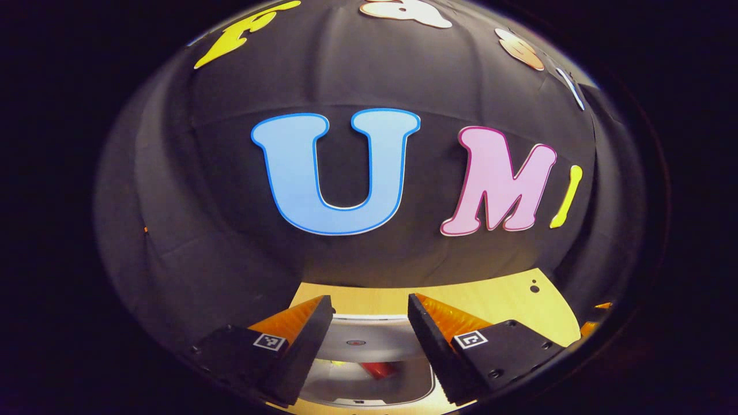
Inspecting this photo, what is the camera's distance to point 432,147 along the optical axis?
0.334 meters

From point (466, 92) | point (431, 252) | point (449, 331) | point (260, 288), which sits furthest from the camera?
point (260, 288)

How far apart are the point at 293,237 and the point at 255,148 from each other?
0.277 metres

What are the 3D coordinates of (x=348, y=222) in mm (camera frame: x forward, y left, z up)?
(424, 46, -27)

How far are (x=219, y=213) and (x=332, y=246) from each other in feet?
1.206

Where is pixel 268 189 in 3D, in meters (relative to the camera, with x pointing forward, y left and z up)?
(0.386, 0.235, 0.062)

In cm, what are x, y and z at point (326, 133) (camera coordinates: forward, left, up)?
(32.2, 8.2, 17.4)

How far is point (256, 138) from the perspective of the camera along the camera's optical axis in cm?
32.1

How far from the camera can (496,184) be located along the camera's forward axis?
1.193 ft

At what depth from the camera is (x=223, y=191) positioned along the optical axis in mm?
389

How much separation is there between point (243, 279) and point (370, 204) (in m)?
0.625

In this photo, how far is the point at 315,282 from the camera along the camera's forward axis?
60.1 cm

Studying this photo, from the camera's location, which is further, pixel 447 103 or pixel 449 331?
pixel 447 103

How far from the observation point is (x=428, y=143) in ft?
1.085

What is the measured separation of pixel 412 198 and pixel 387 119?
0.196m

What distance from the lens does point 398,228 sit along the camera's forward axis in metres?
0.438

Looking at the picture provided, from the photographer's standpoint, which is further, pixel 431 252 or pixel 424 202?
pixel 431 252

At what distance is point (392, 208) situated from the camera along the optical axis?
404mm

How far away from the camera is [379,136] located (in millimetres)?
327

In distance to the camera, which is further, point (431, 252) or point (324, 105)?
point (431, 252)

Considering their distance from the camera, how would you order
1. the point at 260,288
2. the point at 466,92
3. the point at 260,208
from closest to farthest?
1. the point at 466,92
2. the point at 260,208
3. the point at 260,288

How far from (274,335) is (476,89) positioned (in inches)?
19.95

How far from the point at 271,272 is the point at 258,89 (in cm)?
64.0
